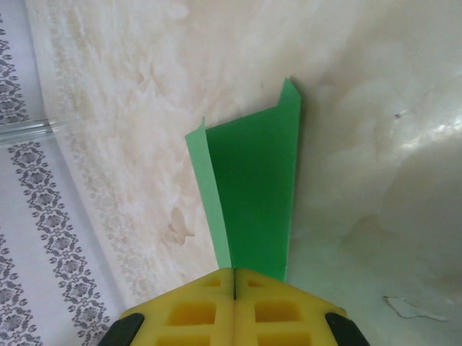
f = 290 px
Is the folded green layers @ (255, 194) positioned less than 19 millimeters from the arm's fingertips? No
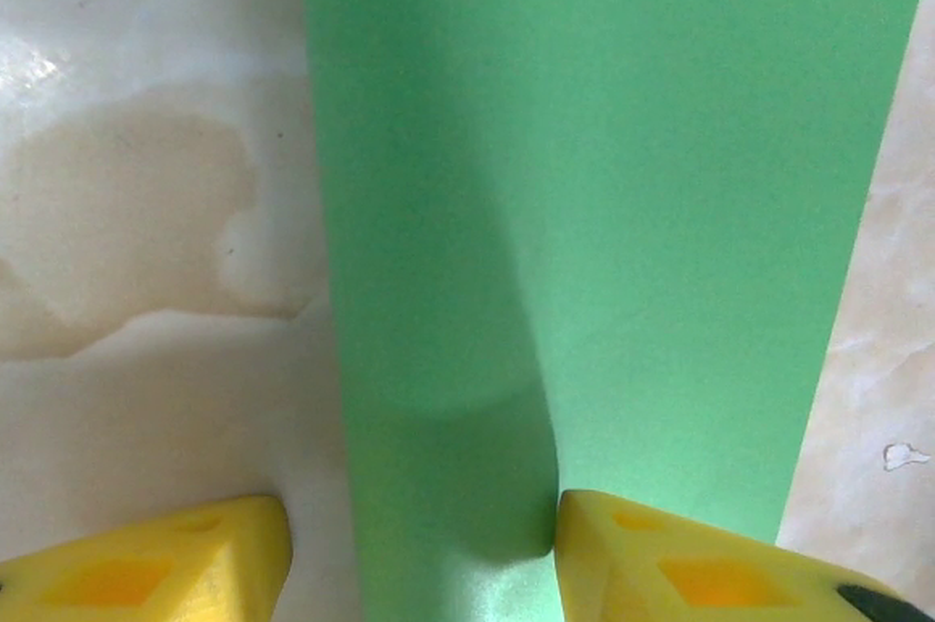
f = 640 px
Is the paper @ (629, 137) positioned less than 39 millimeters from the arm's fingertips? No
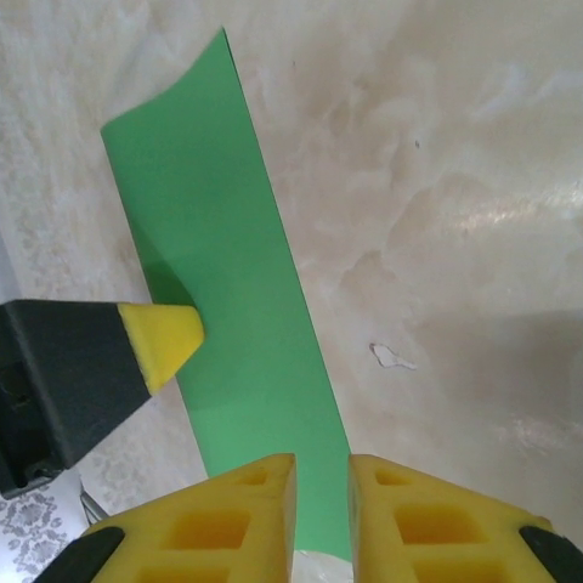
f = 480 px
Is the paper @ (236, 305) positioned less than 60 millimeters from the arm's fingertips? No
